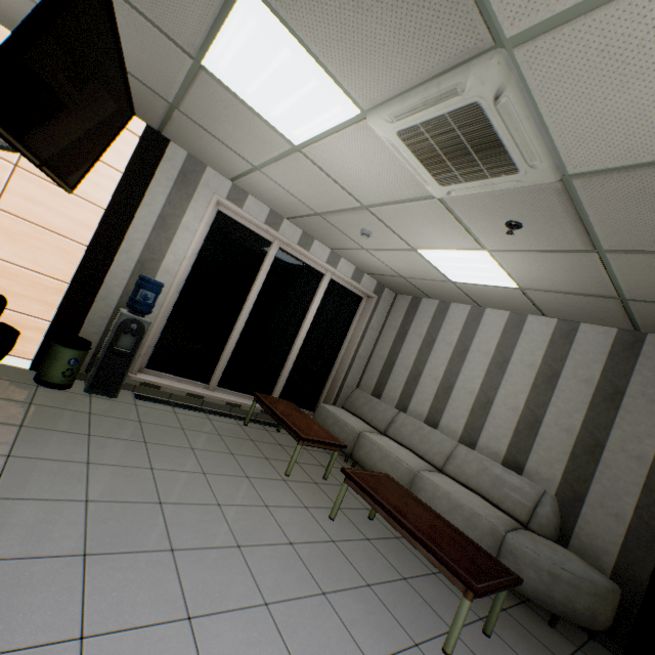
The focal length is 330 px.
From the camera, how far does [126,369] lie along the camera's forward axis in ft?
13.4

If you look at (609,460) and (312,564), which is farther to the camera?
(609,460)

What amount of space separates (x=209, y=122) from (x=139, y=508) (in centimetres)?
359

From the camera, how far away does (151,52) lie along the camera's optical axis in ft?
8.81

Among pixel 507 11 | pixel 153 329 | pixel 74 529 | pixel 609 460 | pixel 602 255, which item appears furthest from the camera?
pixel 153 329

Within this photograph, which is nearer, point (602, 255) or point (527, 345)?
point (602, 255)

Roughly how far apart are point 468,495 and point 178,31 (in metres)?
5.38

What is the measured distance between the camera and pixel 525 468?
4289mm

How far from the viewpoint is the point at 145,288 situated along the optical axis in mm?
4059

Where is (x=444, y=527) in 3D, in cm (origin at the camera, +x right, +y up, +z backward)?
(110, -188, -308)

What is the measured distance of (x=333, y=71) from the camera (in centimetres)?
211

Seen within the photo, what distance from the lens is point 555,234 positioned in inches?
110

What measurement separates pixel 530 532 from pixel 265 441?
349cm

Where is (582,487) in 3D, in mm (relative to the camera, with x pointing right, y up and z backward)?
(2974, -1866, -3814)

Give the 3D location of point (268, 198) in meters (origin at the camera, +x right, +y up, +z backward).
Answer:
(-0.85, 1.88, -4.75)

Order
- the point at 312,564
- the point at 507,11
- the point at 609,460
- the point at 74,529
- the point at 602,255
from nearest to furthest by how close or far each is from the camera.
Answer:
the point at 507,11 → the point at 74,529 → the point at 312,564 → the point at 602,255 → the point at 609,460

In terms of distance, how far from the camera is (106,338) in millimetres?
4094

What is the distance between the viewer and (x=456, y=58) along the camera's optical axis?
170 centimetres

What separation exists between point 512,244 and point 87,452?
4328 millimetres

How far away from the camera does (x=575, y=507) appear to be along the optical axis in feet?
12.5

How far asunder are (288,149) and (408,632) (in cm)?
420

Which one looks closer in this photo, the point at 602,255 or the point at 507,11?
the point at 507,11

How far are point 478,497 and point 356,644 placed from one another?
9.02 ft
